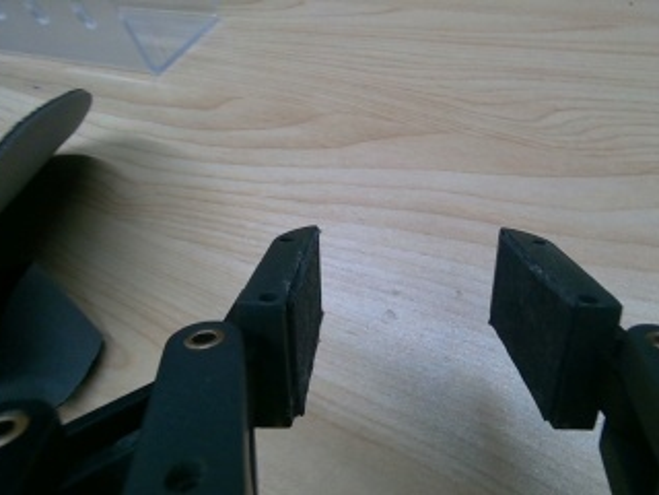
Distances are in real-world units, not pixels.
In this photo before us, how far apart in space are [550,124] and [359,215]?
0.291ft

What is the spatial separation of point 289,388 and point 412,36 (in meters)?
0.215

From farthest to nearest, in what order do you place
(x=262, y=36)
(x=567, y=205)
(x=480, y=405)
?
(x=262, y=36) → (x=567, y=205) → (x=480, y=405)

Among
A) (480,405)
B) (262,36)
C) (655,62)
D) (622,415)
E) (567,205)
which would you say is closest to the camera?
(622,415)

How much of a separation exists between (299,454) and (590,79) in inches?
7.51

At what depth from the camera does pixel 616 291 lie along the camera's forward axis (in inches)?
5.09

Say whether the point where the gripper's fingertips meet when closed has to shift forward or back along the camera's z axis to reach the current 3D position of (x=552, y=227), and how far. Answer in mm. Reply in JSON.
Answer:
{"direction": "forward", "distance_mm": 36}

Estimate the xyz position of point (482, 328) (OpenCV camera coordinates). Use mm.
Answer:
(47, 25, 132)

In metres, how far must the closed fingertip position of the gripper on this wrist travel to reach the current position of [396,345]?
0.034

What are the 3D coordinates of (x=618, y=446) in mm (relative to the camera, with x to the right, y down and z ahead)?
(44, 30, 64)

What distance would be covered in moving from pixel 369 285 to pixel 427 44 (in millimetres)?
146

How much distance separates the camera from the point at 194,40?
0.279 metres

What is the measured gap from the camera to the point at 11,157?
0.546ft

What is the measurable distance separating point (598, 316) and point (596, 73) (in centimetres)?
16.9

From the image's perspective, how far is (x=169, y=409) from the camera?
0.056 metres

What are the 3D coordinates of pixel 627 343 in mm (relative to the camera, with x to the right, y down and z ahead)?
(46, 15, 65)

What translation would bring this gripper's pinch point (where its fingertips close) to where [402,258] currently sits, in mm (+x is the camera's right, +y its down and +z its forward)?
(6, -3, 42)

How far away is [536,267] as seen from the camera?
0.081m

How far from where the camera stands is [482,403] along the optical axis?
12.0cm

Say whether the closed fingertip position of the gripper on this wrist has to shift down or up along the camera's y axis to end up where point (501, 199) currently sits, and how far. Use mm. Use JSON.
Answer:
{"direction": "up", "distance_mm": 24}

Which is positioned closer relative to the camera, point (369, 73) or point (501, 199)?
point (501, 199)

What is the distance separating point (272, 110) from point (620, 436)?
196 mm

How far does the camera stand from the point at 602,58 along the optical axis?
19.3 cm

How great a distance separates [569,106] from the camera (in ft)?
0.591

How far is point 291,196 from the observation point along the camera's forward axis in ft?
0.598

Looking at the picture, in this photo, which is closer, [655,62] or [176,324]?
[176,324]

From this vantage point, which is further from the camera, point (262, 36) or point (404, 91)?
point (262, 36)
